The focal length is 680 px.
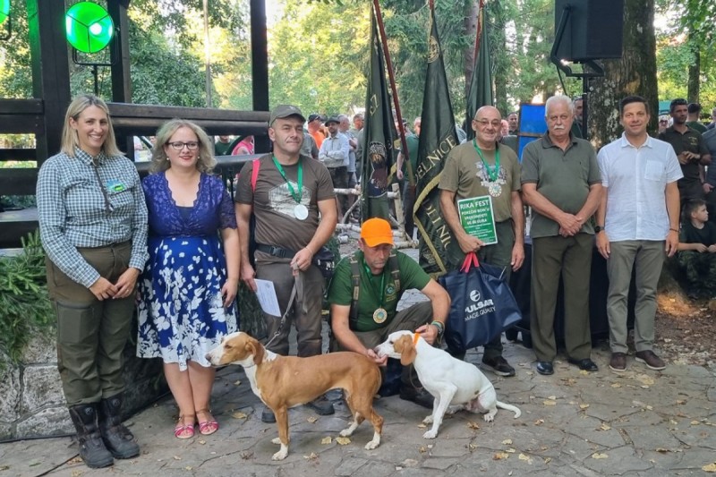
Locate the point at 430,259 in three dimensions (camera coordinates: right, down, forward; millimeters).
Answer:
(589, 166, 5504)

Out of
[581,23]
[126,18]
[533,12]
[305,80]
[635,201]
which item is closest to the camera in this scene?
[635,201]

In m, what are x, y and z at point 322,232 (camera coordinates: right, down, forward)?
(-0.23, -0.04, 4.38)

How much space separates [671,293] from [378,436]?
4052 millimetres

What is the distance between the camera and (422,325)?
448 cm

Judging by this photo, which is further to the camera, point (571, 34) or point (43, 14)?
point (571, 34)

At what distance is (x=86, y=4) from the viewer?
7359mm

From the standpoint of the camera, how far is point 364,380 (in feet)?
12.8

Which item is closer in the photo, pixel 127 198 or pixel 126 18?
pixel 127 198

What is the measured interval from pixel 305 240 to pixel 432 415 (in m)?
1.37

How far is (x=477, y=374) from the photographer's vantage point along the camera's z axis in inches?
165

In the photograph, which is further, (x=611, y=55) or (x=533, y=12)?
(x=533, y=12)

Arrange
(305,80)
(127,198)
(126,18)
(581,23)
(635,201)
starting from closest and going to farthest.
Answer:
(127,198)
(635,201)
(581,23)
(126,18)
(305,80)

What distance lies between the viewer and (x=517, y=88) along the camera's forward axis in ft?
93.8

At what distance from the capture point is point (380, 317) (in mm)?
4484

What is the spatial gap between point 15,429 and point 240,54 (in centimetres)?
4037

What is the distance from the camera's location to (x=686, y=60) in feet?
67.2

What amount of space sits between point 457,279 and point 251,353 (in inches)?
65.8

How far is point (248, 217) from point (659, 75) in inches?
1002

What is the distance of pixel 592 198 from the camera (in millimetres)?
5059

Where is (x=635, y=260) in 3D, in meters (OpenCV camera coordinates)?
(2.16, 0.17, 5.32)

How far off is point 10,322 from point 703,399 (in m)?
4.48

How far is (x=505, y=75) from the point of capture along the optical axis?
19.7 meters
